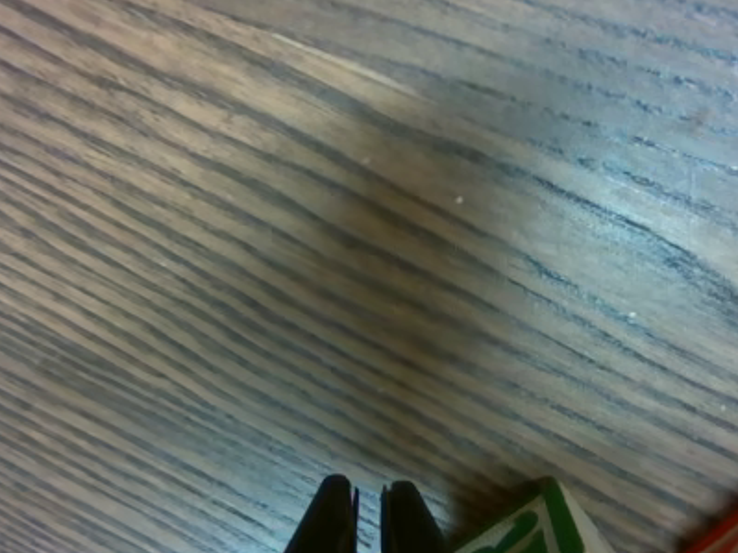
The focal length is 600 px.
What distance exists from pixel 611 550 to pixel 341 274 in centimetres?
7.1

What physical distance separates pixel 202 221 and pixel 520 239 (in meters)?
0.061

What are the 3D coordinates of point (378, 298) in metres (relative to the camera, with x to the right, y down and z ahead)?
(0.002, 0.004, 0.114)

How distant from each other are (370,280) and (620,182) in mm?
49

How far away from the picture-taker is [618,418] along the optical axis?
0.357 feet

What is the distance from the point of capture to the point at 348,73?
0.370 feet

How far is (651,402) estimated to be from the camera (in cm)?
10.8

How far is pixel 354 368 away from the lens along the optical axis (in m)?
0.115

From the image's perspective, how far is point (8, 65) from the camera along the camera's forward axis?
123mm

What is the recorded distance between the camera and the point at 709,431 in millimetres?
106

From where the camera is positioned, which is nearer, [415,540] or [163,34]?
[415,540]

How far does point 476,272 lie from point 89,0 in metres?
0.092

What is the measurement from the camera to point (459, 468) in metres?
0.114

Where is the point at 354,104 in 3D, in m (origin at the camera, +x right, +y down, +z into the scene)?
(-0.003, -0.032, 0.113)

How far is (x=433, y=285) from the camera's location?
0.369 ft

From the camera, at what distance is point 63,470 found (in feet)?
0.413

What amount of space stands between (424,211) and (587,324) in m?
0.036

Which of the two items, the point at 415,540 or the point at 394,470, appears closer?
the point at 415,540

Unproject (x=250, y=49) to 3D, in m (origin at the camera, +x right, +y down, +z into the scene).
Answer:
(-0.022, -0.043, 0.115)

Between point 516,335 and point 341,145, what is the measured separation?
0.159ft

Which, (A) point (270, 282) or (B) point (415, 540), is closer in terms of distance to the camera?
(B) point (415, 540)
